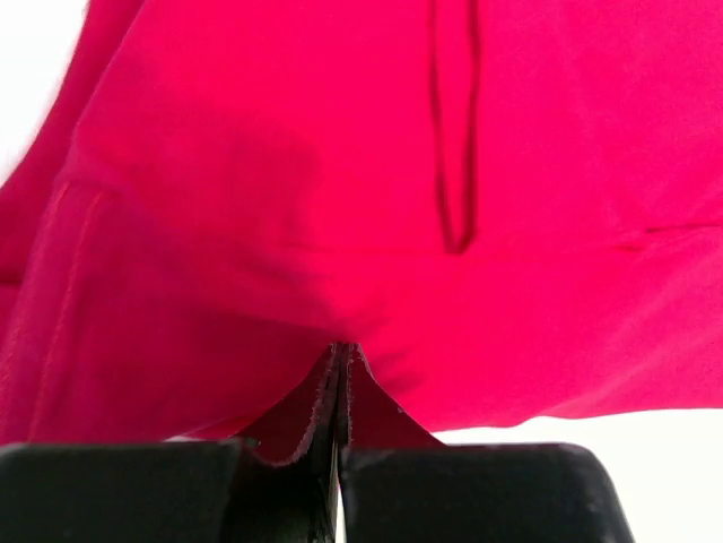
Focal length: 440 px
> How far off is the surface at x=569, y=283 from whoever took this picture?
about 19.0cm
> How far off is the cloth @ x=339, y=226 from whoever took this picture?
about 15.3cm
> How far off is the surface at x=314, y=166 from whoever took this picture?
about 14.5cm
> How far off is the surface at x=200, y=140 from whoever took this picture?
about 13.4cm
